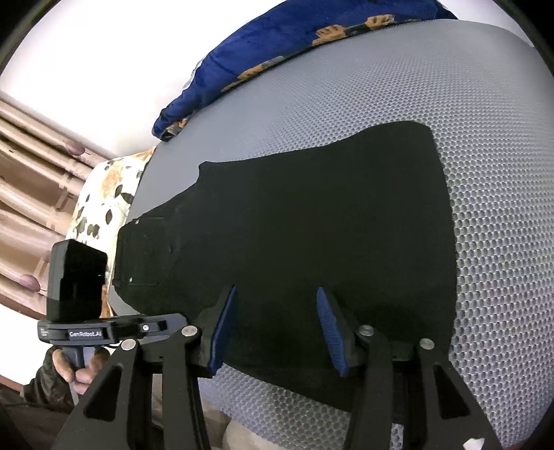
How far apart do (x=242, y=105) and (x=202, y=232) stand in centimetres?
26.1

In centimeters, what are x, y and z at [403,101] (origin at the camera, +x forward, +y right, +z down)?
(15.3, 12.6, -13.3)

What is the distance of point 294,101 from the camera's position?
0.252 metres

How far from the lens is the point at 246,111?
321 millimetres

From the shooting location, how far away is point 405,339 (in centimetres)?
9.7

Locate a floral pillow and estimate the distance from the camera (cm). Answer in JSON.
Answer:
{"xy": [104, 194], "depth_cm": 59.0}

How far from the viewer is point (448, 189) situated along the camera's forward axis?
11.2cm

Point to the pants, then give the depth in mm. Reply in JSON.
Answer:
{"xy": [312, 225], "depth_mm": 165}

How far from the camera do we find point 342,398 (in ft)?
0.334

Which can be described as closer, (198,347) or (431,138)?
(198,347)

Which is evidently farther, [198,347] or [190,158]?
[190,158]

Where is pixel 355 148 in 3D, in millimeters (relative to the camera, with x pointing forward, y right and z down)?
(164, 68, -74)

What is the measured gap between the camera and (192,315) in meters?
0.211

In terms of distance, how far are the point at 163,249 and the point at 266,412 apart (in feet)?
0.877

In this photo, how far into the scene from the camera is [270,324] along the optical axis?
0.155 meters

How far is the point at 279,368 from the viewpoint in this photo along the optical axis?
0.136m

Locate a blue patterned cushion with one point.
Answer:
(283, 34)

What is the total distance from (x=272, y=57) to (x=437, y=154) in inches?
14.57

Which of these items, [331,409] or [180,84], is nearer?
[331,409]

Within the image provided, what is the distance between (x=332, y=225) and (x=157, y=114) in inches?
30.96
